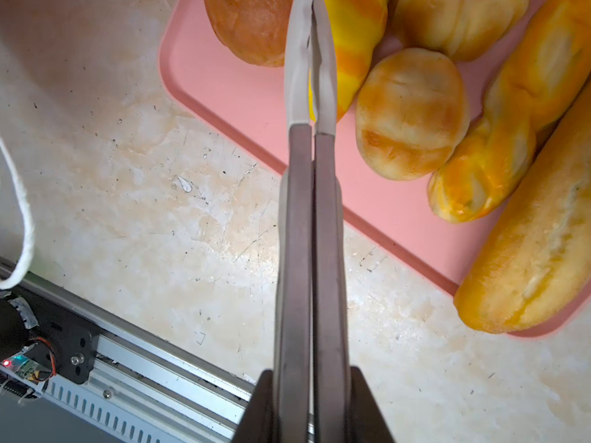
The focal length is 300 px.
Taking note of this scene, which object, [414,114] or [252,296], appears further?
[252,296]

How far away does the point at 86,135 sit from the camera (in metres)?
0.303

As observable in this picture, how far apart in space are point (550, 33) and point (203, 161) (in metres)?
0.266

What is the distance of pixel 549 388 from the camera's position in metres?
0.244

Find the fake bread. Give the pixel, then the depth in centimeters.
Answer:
[411,111], 18.7 centimeters

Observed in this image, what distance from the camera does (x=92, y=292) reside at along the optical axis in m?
0.336

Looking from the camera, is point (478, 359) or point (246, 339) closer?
point (478, 359)

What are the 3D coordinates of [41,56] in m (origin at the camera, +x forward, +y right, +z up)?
(0.299, -0.244, 0.149)

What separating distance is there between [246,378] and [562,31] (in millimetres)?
357

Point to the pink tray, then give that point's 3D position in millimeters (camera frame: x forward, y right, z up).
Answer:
(242, 106), at (259, -45, 91)

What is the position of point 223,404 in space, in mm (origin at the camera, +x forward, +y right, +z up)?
(321, -73, -177)

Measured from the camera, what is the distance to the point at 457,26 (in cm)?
17.7

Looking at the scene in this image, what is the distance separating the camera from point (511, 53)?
207 millimetres

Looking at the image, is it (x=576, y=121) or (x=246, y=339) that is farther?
(x=246, y=339)

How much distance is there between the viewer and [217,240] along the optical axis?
290 mm

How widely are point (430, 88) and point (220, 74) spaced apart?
0.554ft

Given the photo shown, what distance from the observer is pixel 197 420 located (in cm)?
33.1

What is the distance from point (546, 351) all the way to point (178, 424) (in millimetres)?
358

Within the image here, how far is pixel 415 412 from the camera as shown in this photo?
0.275 meters
